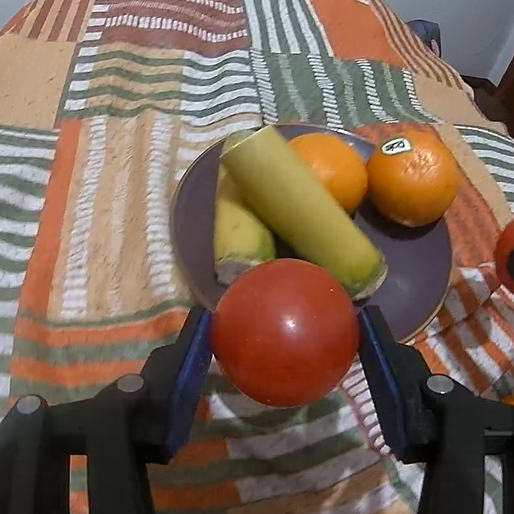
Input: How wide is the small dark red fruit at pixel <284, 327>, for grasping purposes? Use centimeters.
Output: 4.6 centimeters
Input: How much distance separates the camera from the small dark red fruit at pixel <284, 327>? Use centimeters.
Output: 9.9 centimeters
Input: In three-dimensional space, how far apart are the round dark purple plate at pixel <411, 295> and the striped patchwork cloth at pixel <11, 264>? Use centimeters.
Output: 26.3 centimeters
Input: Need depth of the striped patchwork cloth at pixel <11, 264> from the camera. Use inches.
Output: 7.2 inches
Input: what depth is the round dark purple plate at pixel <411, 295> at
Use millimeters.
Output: 218 millimeters
